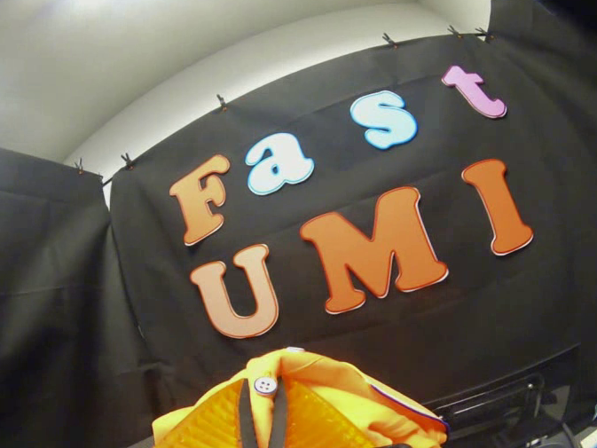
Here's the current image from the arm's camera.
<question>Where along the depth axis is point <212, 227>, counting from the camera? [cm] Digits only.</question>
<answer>94.6</answer>
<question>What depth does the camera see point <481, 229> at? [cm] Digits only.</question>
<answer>72.3</answer>
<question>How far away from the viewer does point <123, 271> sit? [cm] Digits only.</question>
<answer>94.2</answer>
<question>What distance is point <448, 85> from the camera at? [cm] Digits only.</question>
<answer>84.7</answer>
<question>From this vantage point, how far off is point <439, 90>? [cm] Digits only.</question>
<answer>85.4</answer>
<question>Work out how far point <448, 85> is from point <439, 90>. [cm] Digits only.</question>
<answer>6.2</answer>
